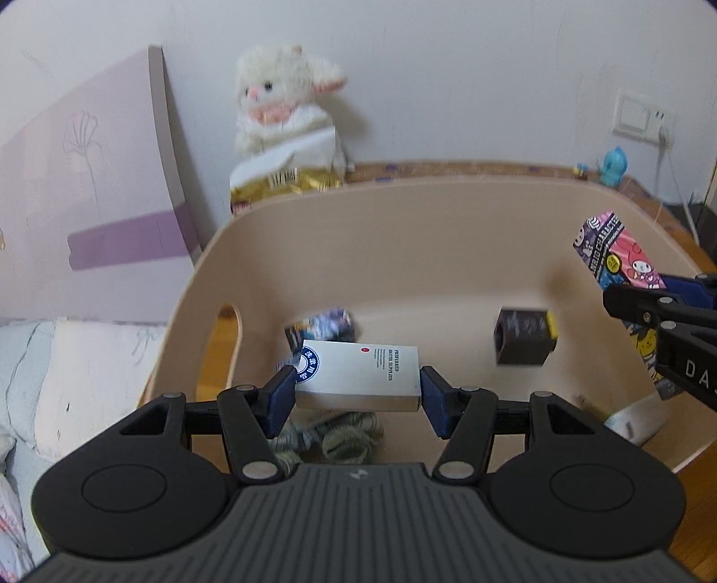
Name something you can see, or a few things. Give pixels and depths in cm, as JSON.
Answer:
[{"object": "small cube", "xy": [524, 336], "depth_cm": 21.5}, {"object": "box", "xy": [359, 375], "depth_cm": 15.0}, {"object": "bin", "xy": [448, 233], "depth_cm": 23.4}]

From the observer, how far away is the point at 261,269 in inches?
9.06

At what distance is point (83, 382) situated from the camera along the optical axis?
22.31 inches

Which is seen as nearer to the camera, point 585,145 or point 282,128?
point 282,128

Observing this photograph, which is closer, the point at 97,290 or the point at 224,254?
the point at 224,254

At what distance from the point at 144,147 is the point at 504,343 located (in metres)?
0.572

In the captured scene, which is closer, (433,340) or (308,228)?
(308,228)

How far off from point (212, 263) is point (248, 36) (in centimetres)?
43.4

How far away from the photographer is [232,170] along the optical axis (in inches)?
21.34

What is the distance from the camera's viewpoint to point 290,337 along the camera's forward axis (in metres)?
0.250

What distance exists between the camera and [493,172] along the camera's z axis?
481mm

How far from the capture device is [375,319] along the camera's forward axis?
278 mm

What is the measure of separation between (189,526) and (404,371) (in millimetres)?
120

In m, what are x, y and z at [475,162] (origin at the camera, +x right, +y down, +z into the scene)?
(0.198, -0.222, 0.513)

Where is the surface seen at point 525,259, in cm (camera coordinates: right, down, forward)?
(13.6, -2.7, 24.8)

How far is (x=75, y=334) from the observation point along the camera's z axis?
2.138 ft

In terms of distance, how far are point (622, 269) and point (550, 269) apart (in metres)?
0.117

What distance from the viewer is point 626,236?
14.3cm
